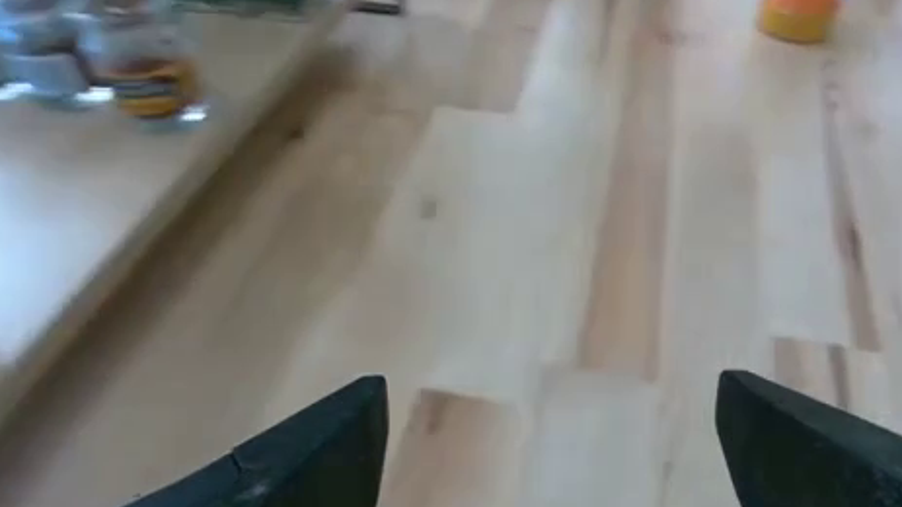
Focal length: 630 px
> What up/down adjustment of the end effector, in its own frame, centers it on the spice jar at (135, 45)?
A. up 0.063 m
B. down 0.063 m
A
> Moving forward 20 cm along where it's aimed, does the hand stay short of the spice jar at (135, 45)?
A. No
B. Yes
A
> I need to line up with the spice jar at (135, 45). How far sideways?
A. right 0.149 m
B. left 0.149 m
B
